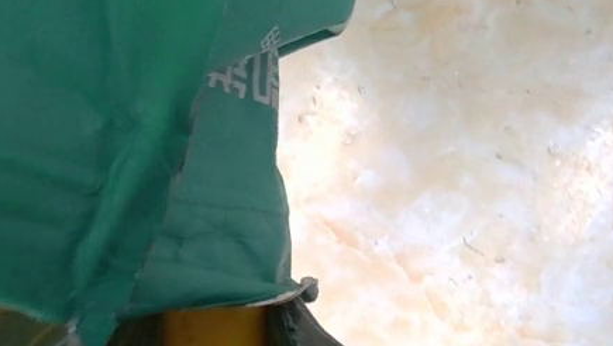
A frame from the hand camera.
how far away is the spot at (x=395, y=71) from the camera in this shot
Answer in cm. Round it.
28 cm
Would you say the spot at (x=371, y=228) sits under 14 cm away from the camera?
no
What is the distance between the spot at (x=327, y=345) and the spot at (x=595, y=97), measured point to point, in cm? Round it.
21 cm
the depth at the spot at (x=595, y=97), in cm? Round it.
27 cm
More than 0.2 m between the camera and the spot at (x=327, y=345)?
no
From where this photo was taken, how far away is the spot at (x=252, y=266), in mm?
116 mm
